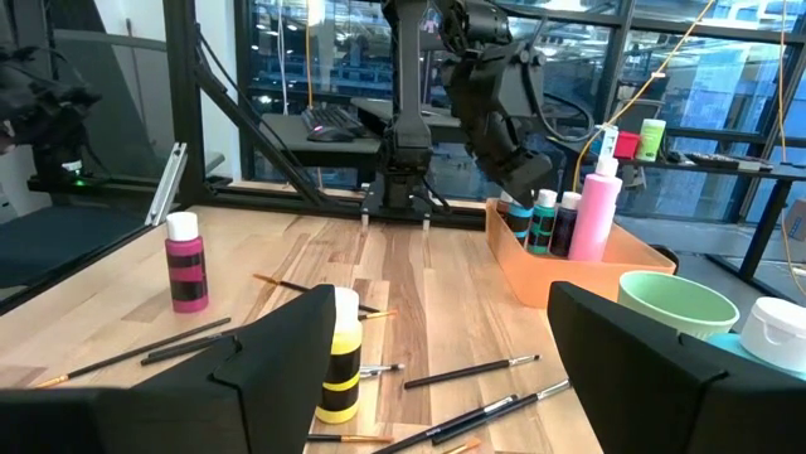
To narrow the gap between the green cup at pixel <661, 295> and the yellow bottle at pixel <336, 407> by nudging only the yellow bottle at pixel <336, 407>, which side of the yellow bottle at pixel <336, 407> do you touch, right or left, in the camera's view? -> left
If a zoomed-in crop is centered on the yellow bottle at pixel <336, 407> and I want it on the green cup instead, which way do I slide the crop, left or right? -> right
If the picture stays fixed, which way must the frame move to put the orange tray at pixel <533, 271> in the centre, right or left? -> right
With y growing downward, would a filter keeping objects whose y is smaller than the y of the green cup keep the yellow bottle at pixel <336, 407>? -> no
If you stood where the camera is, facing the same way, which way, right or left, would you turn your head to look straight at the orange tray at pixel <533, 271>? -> right
